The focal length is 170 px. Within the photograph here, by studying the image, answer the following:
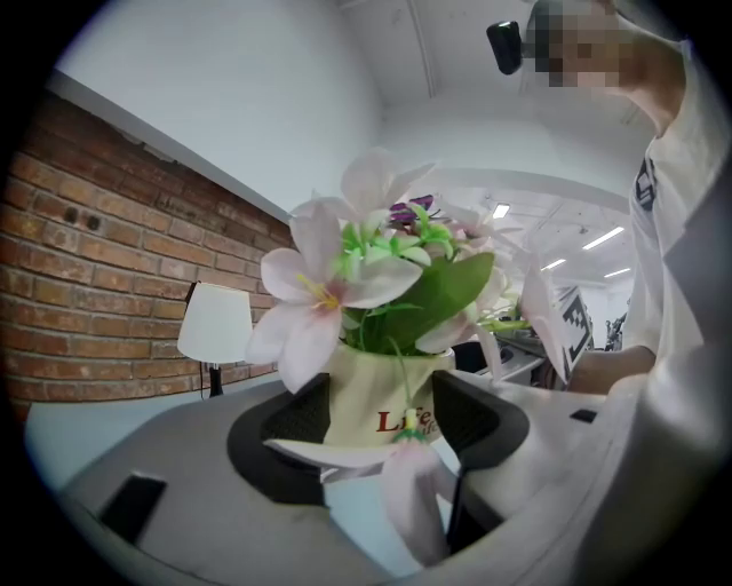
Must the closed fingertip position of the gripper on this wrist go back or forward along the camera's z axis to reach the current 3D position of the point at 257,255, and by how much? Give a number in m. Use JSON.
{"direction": "forward", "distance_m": 0.479}

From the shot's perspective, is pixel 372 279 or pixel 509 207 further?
pixel 509 207

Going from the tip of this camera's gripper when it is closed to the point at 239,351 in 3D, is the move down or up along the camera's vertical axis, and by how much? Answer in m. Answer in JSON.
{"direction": "down", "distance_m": 0.096}

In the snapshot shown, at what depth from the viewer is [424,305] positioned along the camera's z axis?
0.08 m

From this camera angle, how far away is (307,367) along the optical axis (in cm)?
6.2

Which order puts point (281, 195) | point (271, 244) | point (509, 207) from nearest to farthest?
point (281, 195) → point (271, 244) → point (509, 207)

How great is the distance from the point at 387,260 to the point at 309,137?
84.6 cm

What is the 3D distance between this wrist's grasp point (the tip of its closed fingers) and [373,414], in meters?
0.04

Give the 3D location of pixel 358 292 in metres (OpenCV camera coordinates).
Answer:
(-0.007, 0.002, 0.072)

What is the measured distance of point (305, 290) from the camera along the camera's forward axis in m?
0.08

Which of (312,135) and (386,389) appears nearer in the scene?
(386,389)

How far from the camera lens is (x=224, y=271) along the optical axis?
0.47 meters

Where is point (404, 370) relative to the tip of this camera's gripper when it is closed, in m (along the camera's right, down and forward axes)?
(0.007, -0.012, -0.028)

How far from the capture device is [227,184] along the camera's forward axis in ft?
1.22

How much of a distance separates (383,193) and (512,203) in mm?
3062

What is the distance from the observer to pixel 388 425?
81mm

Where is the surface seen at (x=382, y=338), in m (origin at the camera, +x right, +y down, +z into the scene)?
(0.004, 0.025, 0.086)

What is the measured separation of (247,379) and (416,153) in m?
1.61

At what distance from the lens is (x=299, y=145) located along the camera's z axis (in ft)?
1.74

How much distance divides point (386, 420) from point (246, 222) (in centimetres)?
72.1

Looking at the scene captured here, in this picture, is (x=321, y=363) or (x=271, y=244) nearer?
(x=321, y=363)

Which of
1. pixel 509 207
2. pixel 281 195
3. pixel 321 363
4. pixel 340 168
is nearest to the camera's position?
pixel 321 363

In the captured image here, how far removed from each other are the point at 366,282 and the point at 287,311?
41 mm

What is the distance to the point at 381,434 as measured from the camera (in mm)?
80

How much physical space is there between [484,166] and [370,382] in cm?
132.7

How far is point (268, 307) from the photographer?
653 millimetres

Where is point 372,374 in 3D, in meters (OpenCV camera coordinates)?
(-0.001, 0.042, 0.079)
